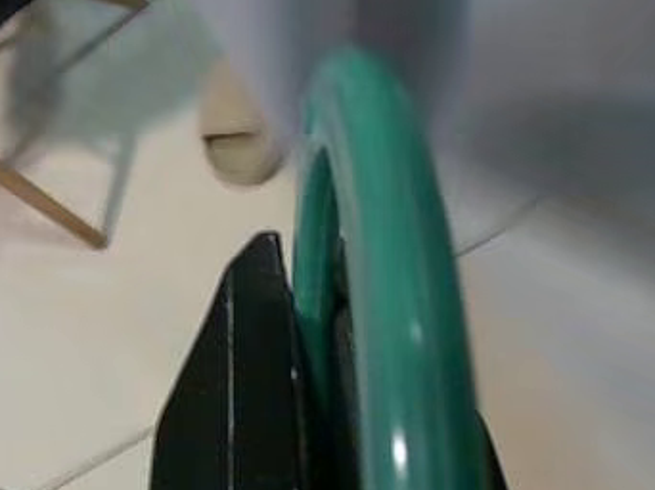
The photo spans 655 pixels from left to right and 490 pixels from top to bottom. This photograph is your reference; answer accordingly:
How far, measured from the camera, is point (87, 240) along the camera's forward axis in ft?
3.160

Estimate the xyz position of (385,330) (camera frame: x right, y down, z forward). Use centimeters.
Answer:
(0.4, 0.6, 6.1)

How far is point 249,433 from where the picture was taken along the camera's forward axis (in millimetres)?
69

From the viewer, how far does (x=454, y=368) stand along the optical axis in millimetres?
61

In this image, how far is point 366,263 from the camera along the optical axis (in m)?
0.063

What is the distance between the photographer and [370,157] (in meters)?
0.068

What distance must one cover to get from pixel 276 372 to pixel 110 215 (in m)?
0.967

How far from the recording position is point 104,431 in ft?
2.965

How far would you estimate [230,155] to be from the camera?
912 millimetres

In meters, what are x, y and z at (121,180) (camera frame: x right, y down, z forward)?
(-0.272, -0.085, 1.010)

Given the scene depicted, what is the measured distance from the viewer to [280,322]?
0.080m

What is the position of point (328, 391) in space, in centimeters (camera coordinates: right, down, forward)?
(0.0, 1.4, 7.6)

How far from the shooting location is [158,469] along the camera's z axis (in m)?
0.074
